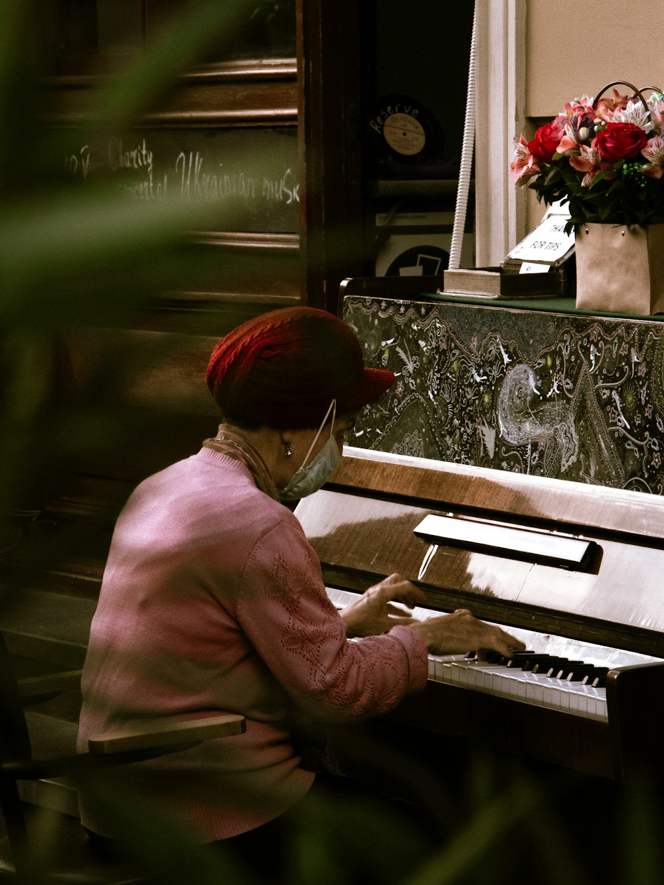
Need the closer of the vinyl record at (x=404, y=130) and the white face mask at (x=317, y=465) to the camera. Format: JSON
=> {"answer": "white face mask"}
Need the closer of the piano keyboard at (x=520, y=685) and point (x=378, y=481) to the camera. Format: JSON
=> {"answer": "piano keyboard at (x=520, y=685)"}
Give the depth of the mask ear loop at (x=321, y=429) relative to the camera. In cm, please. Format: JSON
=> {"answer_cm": 274}
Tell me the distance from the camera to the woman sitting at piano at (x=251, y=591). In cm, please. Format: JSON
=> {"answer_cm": 247}
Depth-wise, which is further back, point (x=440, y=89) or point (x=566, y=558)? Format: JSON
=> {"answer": "point (x=440, y=89)"}
